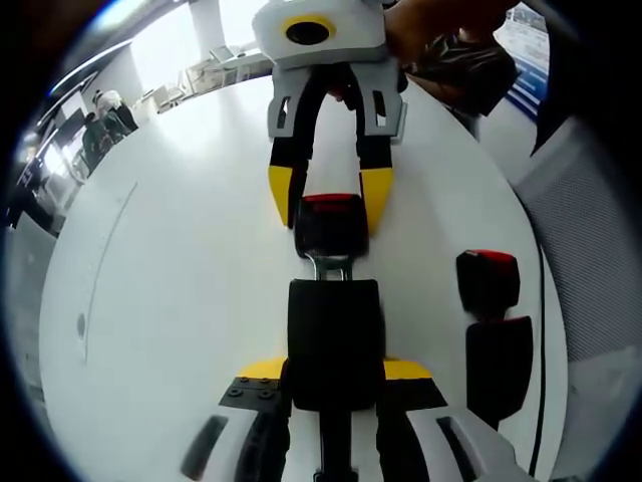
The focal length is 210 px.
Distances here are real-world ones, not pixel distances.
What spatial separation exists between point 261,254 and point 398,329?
4.40 inches

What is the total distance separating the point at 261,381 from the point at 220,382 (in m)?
0.07

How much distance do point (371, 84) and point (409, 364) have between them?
165 millimetres

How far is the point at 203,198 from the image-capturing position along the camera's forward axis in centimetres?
18.5

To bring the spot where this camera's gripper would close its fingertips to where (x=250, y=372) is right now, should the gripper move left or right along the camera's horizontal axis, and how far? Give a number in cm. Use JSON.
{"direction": "left", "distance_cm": 4.1}

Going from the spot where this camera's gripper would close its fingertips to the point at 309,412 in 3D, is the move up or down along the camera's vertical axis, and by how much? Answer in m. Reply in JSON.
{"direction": "down", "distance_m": 0.037}

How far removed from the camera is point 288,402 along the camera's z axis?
0.08 metres

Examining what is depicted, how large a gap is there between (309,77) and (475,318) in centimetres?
21.5

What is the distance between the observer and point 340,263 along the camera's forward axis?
0.14 m

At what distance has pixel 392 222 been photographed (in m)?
0.17

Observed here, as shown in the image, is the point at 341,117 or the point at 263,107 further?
the point at 263,107

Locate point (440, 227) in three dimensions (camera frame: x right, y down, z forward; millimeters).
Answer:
(93, -26, 163)

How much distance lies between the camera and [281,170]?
5.48 inches

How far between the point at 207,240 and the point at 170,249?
4.6cm

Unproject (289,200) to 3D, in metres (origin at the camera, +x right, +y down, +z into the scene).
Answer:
(-0.031, -0.042, 0.149)

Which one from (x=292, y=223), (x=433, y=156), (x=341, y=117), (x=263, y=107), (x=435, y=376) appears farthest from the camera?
(x=263, y=107)

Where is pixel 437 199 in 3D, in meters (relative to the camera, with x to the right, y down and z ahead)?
(0.100, -0.055, 0.178)

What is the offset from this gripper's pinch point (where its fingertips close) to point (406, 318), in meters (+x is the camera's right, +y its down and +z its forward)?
(0.046, -0.018, 0.016)

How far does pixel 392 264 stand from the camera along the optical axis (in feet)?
0.49

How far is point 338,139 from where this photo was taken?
0.726 feet

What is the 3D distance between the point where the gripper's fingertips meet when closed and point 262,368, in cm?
4.7

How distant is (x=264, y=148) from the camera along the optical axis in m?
0.22

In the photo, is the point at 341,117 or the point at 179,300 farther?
the point at 341,117

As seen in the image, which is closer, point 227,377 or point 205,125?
point 227,377

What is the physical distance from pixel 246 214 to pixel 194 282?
0.07 m

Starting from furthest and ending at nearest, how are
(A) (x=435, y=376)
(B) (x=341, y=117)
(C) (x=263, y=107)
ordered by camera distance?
(C) (x=263, y=107), (B) (x=341, y=117), (A) (x=435, y=376)

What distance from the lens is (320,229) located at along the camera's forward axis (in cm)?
13.7
